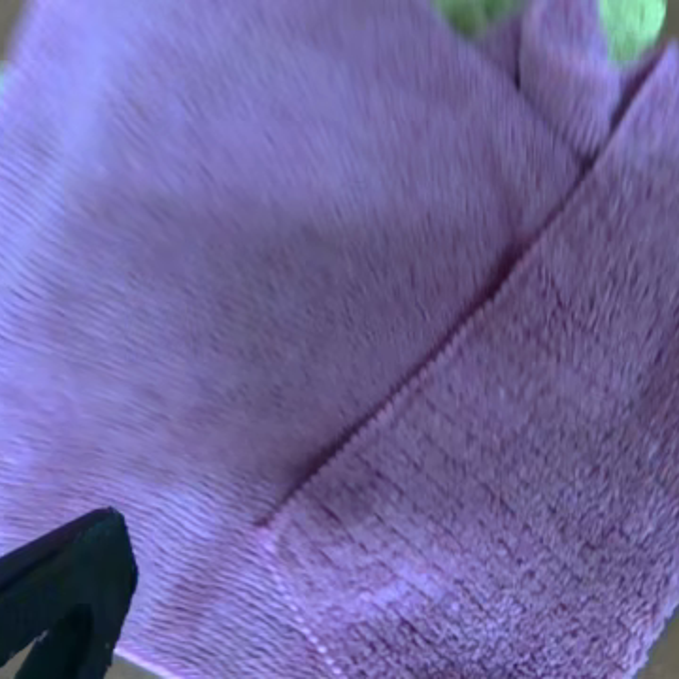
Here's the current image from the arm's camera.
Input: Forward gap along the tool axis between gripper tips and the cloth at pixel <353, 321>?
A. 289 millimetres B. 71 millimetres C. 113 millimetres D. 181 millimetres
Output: B.
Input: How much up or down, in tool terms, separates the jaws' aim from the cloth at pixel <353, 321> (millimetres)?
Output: 10 millimetres up
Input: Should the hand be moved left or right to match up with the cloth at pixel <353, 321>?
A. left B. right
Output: A.
